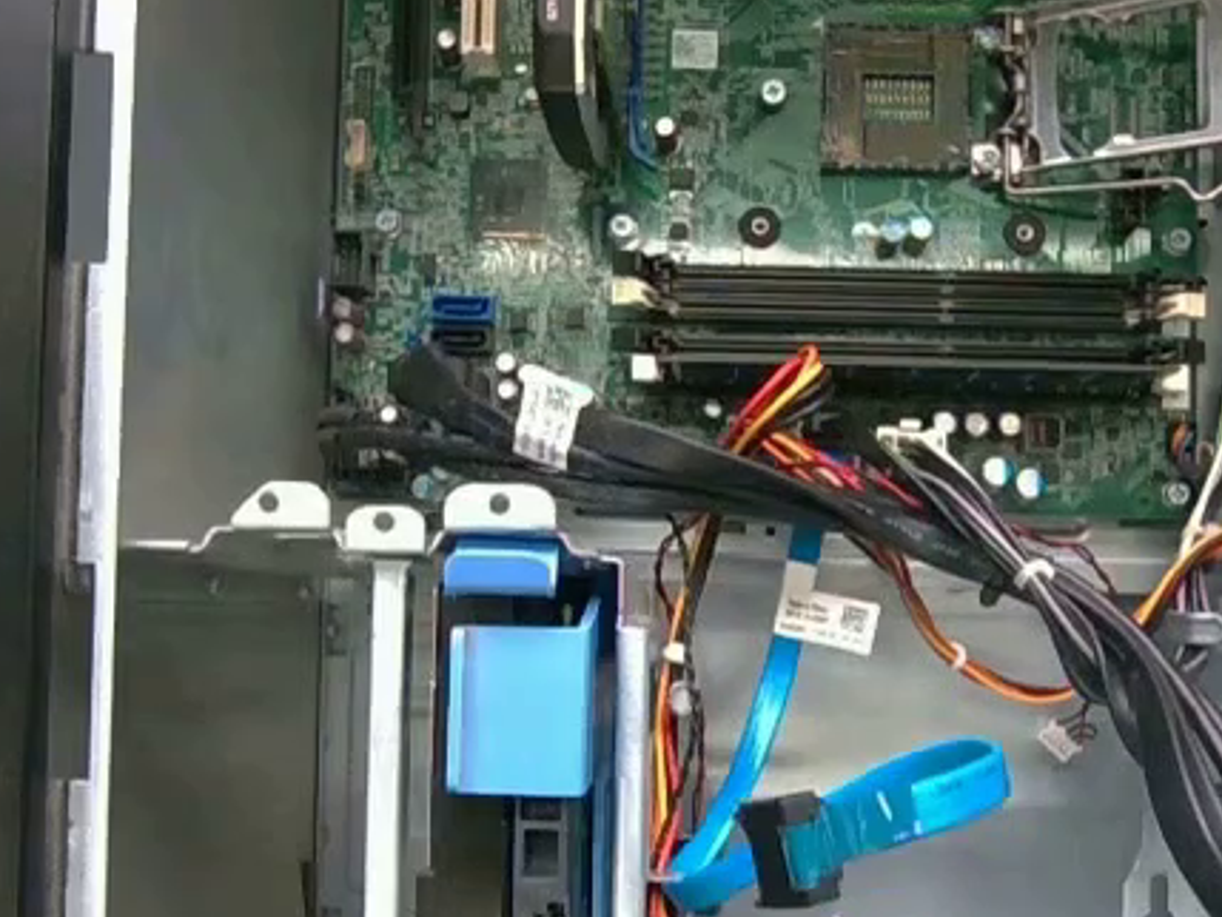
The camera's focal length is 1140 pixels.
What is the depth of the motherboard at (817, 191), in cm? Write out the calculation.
Real size ≈ 24.4 cm
Edges: (340, 174), (1199, 206)
Size in the image = √((1199 - 340)² + (206 - 174)²) = 860 px
Depth = focal length × real size / size in the image = 1140 × 24.4 / 860 = 32.3 cm
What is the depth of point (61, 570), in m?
0.163
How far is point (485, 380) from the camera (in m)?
0.302
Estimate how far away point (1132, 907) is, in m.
0.272
